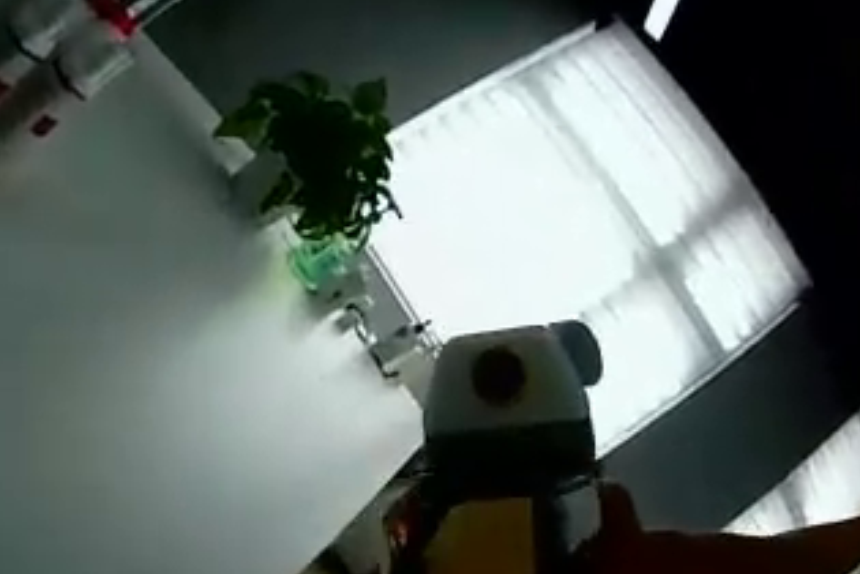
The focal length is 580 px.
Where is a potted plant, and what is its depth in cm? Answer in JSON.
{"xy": [318, 168], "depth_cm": 107.6}
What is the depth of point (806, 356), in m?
2.24
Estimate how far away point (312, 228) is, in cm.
127.1
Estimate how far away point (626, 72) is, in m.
2.52
